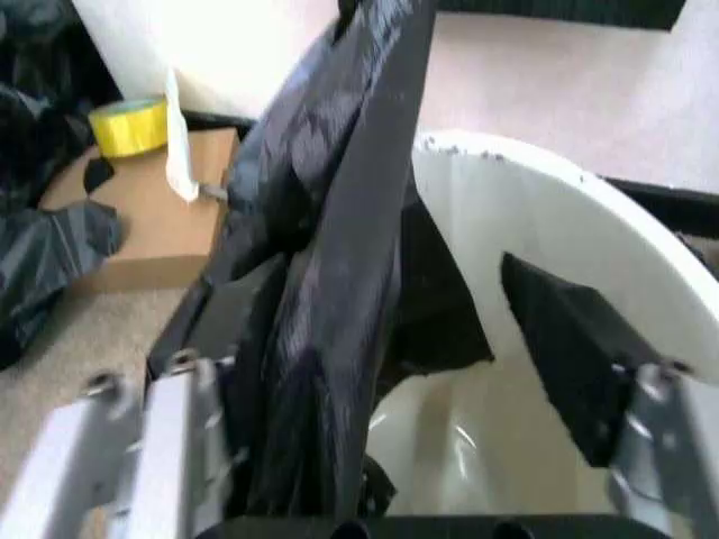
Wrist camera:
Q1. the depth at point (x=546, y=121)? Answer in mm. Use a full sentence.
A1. The range from the camera to point (x=546, y=121) is 454 mm.

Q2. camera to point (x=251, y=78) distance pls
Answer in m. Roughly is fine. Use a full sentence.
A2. From the viewpoint of this photo, point (x=251, y=78) is 0.55 m away.

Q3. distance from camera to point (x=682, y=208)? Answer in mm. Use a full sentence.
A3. From the viewpoint of this photo, point (x=682, y=208) is 461 mm away.

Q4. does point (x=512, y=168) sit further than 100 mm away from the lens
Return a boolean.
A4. True

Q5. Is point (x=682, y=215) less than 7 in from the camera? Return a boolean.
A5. False

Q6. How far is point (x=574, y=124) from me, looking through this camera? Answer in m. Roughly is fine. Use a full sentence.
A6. Relative to the camera, point (x=574, y=124) sits at a depth of 0.44 m.

